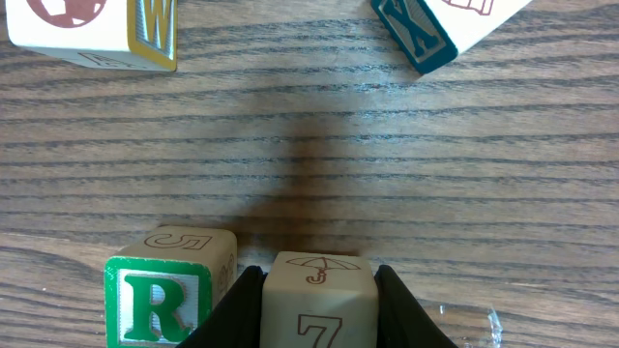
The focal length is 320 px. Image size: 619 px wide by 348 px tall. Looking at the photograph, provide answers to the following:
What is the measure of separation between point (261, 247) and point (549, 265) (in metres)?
0.107

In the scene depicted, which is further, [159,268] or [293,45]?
[293,45]

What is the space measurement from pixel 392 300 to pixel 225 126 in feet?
0.252

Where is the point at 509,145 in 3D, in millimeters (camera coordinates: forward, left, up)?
(110, -70, 10)

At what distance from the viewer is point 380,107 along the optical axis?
0.109m

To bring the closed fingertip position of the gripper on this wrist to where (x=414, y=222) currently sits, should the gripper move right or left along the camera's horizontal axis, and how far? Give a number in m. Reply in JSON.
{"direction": "right", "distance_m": 0.039}

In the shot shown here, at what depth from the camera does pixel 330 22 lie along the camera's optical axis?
0.106m

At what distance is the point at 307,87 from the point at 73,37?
6.6 cm

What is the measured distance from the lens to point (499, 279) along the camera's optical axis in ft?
0.380

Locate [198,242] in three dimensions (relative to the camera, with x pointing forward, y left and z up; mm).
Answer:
(100, 36, -21)

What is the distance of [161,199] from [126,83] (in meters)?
0.042

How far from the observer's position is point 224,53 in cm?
10.7

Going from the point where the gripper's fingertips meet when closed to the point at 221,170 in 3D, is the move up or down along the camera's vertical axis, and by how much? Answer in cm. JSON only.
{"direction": "up", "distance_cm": 3.5}

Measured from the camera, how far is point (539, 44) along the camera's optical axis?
106 mm

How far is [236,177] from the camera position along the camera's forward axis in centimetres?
11.3

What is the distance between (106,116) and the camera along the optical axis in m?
0.110

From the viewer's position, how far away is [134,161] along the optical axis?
112 millimetres

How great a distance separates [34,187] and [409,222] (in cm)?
13.8

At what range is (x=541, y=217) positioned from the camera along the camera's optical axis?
113 millimetres

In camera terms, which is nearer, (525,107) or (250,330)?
(250,330)

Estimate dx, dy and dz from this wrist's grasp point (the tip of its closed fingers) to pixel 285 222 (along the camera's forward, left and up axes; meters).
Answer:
(0.019, 0.008, 0.016)

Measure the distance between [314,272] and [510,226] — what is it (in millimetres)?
77

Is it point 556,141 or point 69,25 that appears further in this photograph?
point 556,141

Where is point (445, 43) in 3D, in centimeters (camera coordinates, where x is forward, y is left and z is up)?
(8.1, -3.5, 3.4)

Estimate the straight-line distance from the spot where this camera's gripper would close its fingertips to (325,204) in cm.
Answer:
3.0
